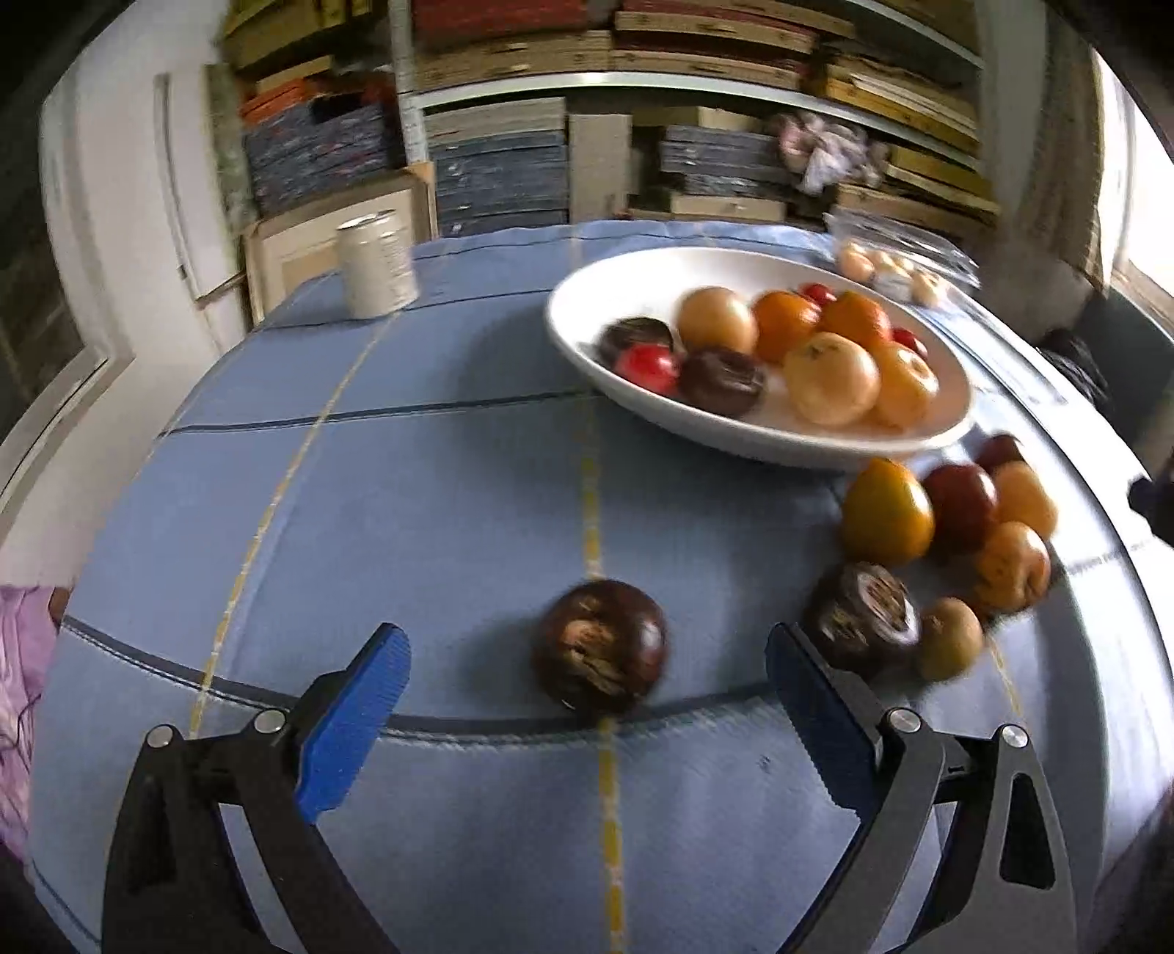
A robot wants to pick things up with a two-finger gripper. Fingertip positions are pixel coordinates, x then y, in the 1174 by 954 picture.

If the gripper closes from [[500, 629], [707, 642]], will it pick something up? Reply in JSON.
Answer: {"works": true}

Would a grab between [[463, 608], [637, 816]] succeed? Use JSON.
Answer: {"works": false, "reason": "slips"}

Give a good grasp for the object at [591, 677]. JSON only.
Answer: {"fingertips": [[502, 660], [698, 651]]}

